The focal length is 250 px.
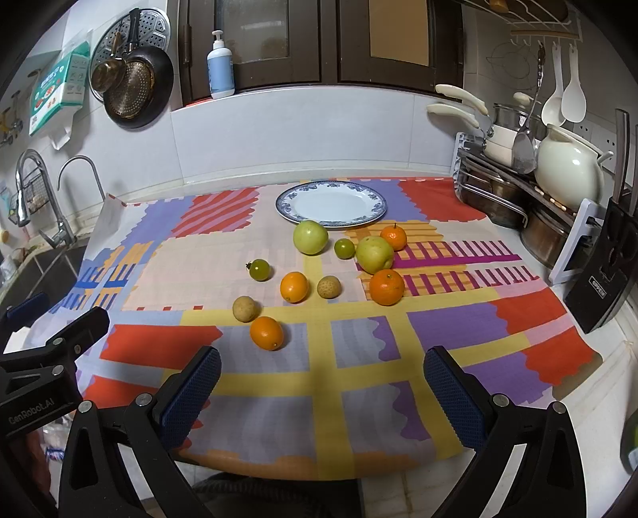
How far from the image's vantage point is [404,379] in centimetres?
20.3

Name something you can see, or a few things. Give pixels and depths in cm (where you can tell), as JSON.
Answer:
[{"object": "white kettle", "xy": [566, 167]}, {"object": "patterned cloth", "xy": [351, 350], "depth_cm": 23.5}, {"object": "empty blue-rimmed white plate", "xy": [331, 204], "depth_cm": 48.6}, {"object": "black knife block", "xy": [602, 279]}]

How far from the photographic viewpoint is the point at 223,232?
41.9cm

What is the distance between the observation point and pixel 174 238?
16.38 inches

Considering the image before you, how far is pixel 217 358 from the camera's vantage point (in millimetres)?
98

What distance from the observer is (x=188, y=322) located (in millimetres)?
263

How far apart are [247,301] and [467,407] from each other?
238mm

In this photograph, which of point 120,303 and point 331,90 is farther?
point 331,90

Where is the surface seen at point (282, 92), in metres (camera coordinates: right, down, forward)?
(-0.089, -0.405, 0.432)

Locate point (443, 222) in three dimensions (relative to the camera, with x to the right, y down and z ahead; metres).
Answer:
(0.239, -0.102, 0.438)

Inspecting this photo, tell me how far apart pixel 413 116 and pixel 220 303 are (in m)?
0.580

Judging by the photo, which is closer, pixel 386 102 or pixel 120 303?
pixel 120 303

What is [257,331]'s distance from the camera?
0.748 feet

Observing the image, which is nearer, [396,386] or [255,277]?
[396,386]

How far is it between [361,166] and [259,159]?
0.250 m

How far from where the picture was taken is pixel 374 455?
0.150 m

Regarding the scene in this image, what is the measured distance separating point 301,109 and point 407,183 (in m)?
0.315

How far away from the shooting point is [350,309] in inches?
10.97
